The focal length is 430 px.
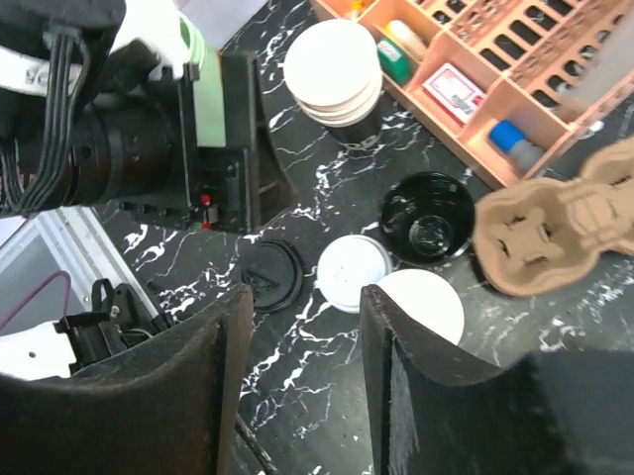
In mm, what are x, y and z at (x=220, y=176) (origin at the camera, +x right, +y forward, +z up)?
(-55, 245, 35)

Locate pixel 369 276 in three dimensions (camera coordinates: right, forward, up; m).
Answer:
(0.060, 0.485, -0.044)

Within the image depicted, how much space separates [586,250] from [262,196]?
31.3 centimetres

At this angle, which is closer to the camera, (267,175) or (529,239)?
(267,175)

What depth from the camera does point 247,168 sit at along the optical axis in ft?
0.776

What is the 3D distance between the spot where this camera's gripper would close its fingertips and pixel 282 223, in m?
0.399

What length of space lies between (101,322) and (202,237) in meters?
0.164

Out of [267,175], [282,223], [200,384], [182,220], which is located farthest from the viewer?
[282,223]

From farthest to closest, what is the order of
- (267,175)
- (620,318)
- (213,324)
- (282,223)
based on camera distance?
(282,223)
(620,318)
(267,175)
(213,324)

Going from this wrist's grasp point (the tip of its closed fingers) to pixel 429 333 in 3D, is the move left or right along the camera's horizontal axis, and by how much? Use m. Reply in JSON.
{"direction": "right", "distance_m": 0.031}

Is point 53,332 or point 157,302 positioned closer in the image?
point 53,332

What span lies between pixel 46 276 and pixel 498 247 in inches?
24.74

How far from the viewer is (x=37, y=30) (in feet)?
0.438

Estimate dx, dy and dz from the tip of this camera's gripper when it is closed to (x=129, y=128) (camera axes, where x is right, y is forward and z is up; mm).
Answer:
(-88, 64, 73)

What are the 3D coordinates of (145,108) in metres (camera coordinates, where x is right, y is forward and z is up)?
(-0.090, 0.226, 0.068)

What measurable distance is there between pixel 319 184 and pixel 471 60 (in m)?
0.218

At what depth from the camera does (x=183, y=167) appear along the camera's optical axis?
236mm

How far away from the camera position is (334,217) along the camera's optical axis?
1.727 feet

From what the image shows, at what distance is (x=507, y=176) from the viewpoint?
46.9 centimetres

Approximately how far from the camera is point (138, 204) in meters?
0.268

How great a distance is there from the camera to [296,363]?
1.666ft

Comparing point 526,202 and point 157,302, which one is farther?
point 157,302

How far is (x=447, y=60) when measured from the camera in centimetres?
46.9

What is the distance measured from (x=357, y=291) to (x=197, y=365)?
1.353 ft

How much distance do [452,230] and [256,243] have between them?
232mm

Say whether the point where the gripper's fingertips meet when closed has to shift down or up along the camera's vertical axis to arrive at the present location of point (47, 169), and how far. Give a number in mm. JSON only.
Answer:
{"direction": "up", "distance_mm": 46}

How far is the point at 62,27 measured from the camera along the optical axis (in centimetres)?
13.4
